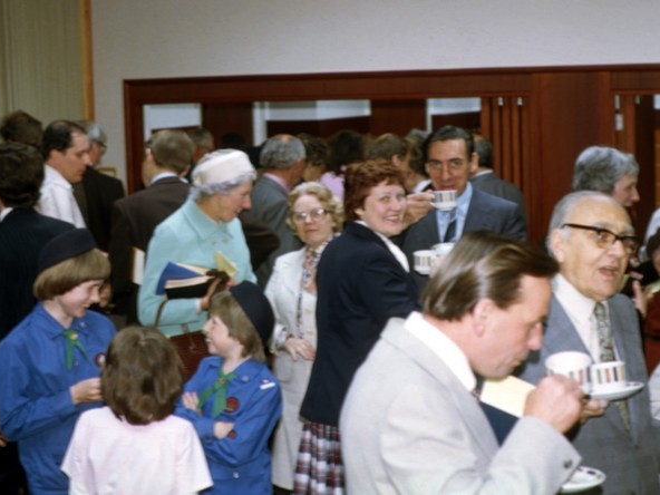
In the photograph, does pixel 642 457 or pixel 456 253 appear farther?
pixel 642 457

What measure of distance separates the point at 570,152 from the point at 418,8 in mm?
1374

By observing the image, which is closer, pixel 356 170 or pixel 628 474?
pixel 628 474

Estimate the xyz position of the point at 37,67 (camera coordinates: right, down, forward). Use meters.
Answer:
(-2.13, -1.31, 9.55)

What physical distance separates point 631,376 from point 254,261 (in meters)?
3.20

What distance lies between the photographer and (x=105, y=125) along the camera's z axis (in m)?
9.38

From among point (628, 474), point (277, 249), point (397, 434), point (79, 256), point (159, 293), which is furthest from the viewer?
point (277, 249)

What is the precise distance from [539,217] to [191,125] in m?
3.97

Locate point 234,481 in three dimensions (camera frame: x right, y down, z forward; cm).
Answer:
(-34, 84, 476)

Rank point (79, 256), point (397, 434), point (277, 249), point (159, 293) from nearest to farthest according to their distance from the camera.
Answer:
point (397, 434), point (79, 256), point (159, 293), point (277, 249)

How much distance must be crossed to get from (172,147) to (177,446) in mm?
2562

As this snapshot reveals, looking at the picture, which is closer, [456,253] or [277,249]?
[456,253]

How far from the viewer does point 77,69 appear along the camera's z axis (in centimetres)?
942

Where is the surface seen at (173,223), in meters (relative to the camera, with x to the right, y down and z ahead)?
(-0.66, -0.10, 5.59)

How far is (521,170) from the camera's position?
881cm

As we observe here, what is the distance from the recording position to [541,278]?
2.62m

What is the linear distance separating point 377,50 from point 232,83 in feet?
3.42

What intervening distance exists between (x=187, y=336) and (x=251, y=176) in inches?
29.1

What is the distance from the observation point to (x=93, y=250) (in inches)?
184

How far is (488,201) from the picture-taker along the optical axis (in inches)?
238

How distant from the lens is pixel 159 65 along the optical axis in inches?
364

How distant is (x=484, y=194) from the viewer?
241 inches

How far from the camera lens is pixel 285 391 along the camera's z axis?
591 cm
